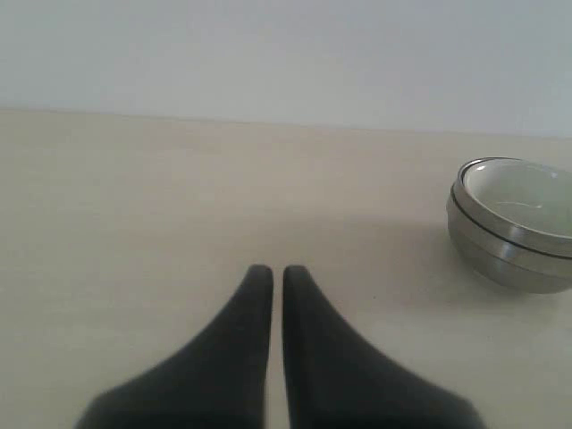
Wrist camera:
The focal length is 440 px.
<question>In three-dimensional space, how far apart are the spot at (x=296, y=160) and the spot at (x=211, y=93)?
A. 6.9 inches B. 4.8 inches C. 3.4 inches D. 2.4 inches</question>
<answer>A</answer>
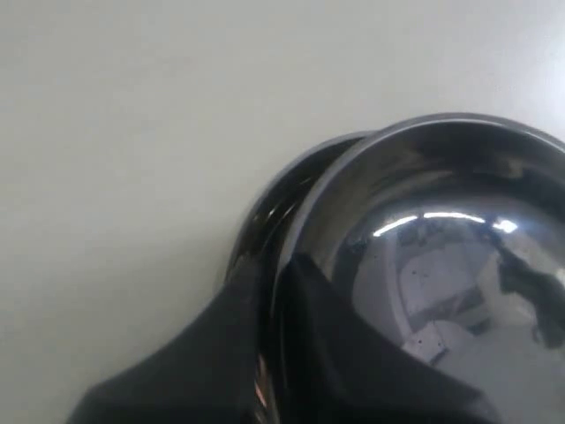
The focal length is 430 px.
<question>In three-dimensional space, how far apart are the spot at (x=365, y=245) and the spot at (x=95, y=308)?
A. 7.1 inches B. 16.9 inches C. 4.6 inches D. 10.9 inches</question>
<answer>C</answer>
